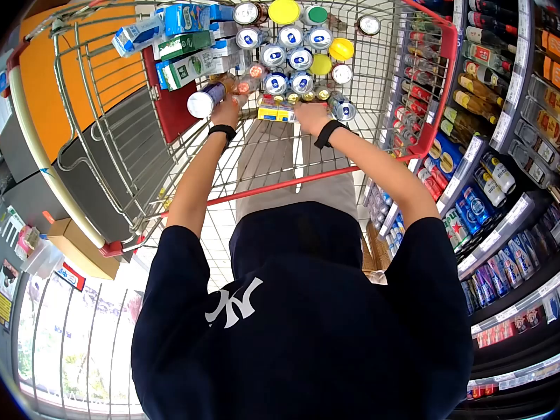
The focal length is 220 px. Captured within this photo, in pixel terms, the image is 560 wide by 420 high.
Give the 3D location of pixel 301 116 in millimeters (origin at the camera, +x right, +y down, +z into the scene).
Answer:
(48, -215, 462)

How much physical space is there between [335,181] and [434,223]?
1.122 ft

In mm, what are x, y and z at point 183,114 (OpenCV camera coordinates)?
(-241, -232, 455)

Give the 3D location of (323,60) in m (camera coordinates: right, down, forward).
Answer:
(0.115, -0.419, 0.488)

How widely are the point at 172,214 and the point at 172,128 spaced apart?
0.272 metres

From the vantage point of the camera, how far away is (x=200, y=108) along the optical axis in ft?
1.458

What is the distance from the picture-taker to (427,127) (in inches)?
15.79

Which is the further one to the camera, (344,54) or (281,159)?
(281,159)

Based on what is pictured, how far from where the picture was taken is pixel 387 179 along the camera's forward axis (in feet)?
1.033

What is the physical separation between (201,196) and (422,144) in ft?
1.660

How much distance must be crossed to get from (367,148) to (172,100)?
0.432 metres

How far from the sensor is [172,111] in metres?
0.424

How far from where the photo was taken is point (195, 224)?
0.318 meters

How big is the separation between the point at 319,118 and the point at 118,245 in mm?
531

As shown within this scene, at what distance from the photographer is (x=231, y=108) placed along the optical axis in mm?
508

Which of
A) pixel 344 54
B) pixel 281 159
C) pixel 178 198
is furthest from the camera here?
pixel 281 159

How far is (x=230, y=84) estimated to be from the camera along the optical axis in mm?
571

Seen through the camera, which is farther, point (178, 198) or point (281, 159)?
point (281, 159)

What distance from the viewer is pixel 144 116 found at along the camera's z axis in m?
0.357

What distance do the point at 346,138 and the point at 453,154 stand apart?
0.633 m

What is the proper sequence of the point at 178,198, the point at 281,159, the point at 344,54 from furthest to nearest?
1. the point at 281,159
2. the point at 344,54
3. the point at 178,198

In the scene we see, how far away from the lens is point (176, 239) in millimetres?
281
